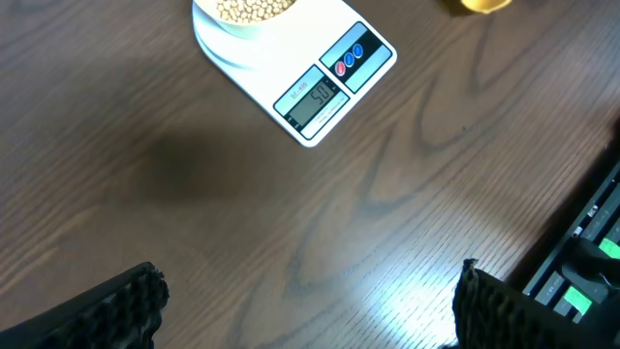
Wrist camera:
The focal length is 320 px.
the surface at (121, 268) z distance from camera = 32.7 cm.
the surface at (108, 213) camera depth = 33.6 cm.
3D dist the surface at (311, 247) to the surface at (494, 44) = 32.4 cm.
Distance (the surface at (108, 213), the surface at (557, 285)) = 47.1 cm.
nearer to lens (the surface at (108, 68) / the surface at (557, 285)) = The surface at (557, 285).
